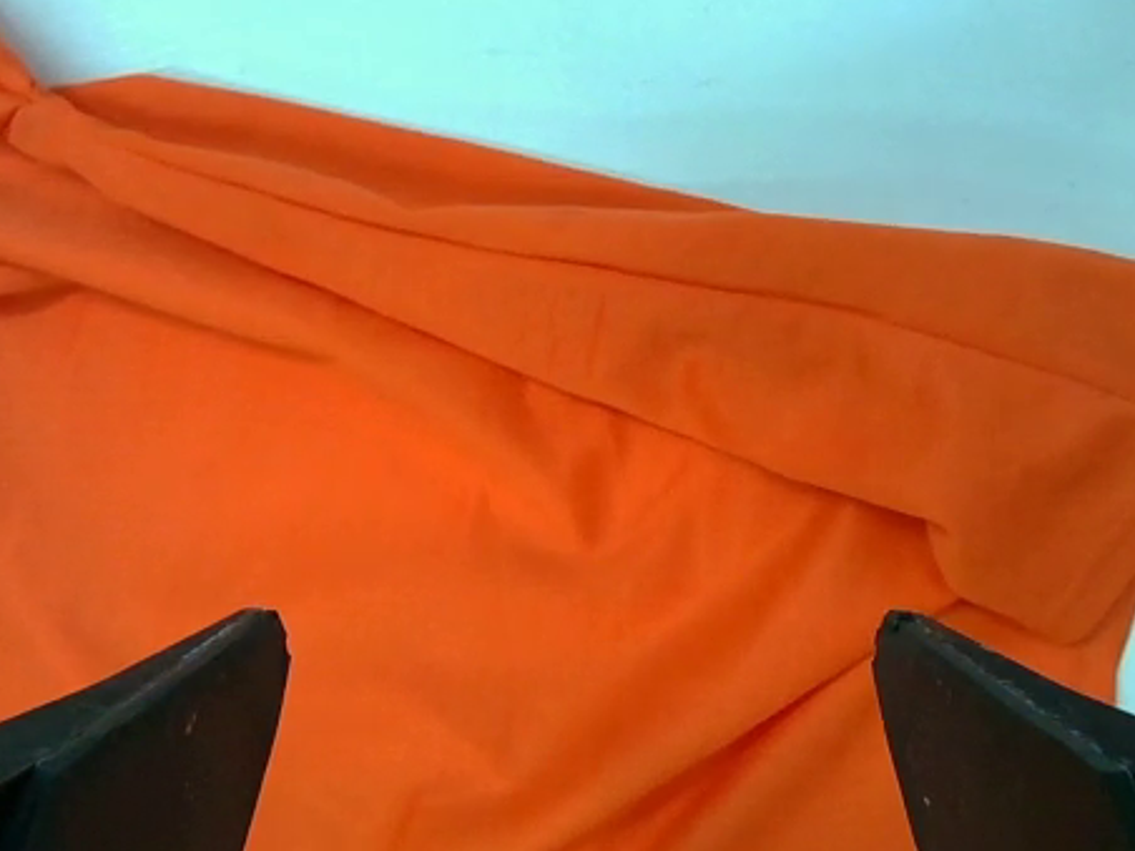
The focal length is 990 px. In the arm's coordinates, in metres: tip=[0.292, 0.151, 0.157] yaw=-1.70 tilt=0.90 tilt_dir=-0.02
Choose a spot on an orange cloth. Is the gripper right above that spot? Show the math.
Orange cloth: at (578, 460)
Spot straight below the gripper: (654, 584)
Error right in the picture ≈ -0.022 m
Error up in the picture ≈ 0.038 m
Picture right, in the arm's axes = (cos(yaw), sin(yaw)) = (cos(-1.70), sin(-1.70)) = (-0.129, -0.992)
Picture up, in the arm's axes = (-sin(yaw), cos(yaw)) = (0.992, -0.129)
Move = error right × picture right + error up × picture up = -0.022 × (-0.129, -0.992) + 0.038 × (0.992, -0.129) = (0.041, 0.017) m
Goal = tip + move = (0.292, 0.151) + (0.041, 0.017) = (0.333, 0.168) m
Length of the move = √(0.041² + 0.017²) = 0.044 m
Lined up (within 0.02 m)? 0.044 ≥ 0.02, so no
